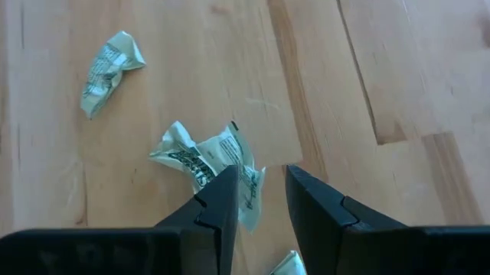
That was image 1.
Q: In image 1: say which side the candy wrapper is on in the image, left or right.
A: Left
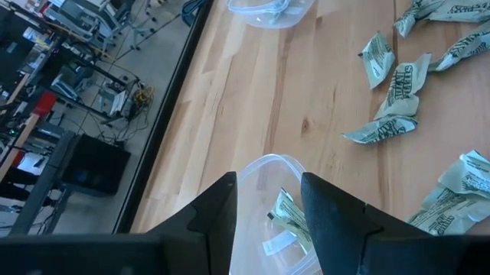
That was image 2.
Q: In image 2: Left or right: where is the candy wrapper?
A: Right
